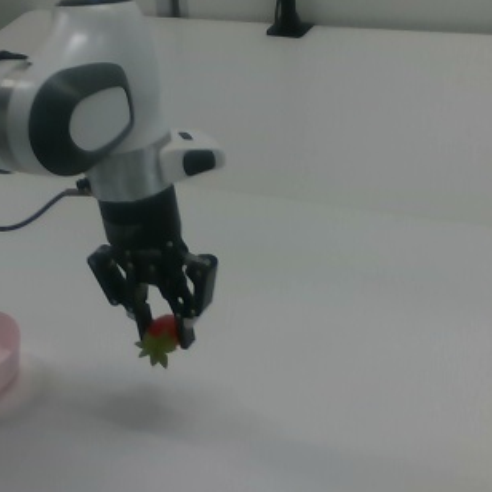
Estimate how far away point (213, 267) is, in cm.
92.6
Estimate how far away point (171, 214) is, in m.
0.910
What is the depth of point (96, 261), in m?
0.974
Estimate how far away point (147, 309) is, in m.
0.996
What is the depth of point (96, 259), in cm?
97.3
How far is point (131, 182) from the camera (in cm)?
87.1
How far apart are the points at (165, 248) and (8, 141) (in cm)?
21.0
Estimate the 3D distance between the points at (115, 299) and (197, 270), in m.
0.112
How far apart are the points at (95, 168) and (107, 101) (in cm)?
9.6
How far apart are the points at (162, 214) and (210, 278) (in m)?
0.083
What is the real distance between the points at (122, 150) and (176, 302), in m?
0.173
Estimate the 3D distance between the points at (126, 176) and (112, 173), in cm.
1.3
